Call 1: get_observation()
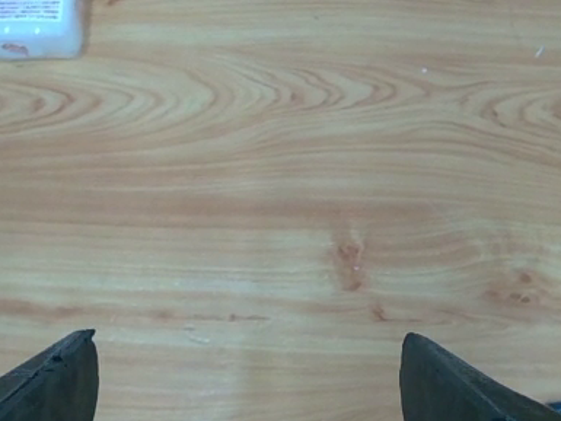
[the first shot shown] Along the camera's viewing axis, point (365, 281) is three hundred thirty-three millimetres out.
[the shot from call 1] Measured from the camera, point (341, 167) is three hundred fifty-one millimetres away.
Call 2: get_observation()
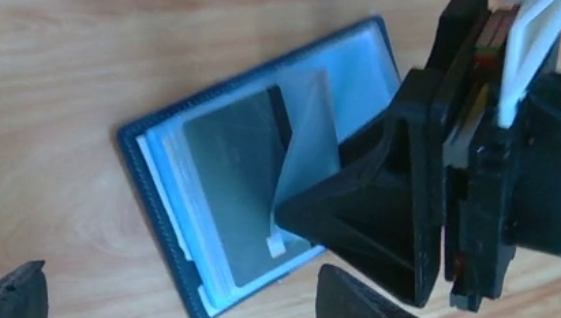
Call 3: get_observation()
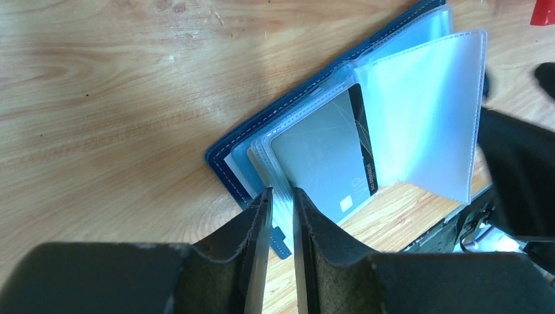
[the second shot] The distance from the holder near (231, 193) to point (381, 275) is seventy-seven millimetres.
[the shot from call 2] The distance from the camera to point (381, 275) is two hundred sixty millimetres.
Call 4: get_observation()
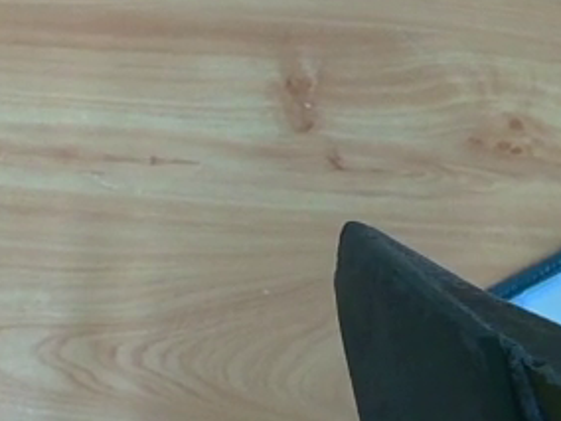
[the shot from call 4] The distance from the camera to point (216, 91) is three hundred seventy-one millimetres.
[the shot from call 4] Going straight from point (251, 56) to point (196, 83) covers twenty-seven millimetres.
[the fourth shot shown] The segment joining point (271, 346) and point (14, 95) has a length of one hundred fifty-two millimetres.
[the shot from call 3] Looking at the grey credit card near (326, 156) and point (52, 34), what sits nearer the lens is point (52, 34).
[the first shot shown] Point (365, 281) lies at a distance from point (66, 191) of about one hundred seventy-four millimetres.
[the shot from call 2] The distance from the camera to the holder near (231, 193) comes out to two hundred seventy-eight millimetres.
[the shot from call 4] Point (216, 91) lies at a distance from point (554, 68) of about one hundred forty-six millimetres.
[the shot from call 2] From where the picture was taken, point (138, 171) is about two hundred fifty-seven millimetres away.
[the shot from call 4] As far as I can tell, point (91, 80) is three hundred sixty-four millimetres from the camera.
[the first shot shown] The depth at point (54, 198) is three hundred fifty-two millimetres.
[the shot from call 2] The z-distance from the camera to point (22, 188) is two hundred thirty-seven millimetres.
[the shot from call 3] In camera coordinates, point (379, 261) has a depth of thirty-two millimetres.
